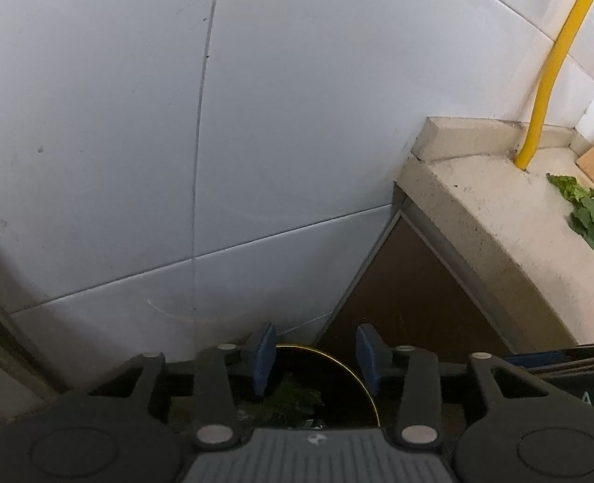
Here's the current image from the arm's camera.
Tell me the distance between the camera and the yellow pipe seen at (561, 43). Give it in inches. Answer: 10.5 inches
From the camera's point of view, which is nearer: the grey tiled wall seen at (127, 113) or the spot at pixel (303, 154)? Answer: the grey tiled wall seen at (127, 113)
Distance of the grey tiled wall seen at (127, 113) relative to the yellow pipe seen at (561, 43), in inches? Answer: 17.0 inches
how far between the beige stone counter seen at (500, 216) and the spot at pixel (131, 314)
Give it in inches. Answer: 13.3 inches
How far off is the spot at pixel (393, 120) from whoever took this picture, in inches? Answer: 10.3 inches
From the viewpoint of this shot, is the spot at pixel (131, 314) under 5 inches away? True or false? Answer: false
